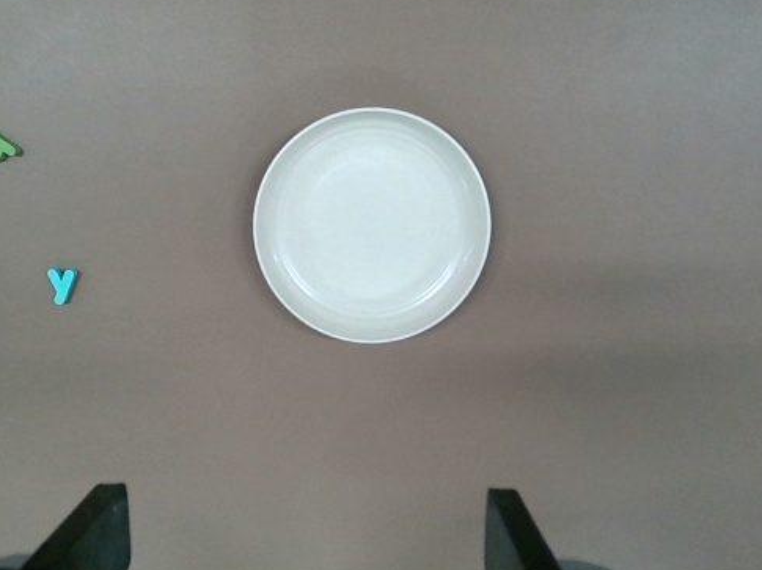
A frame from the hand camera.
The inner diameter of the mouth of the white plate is 18.8 cm.
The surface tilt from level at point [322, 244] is 3°.
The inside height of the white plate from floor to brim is 2.0 cm.
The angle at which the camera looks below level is 76°.
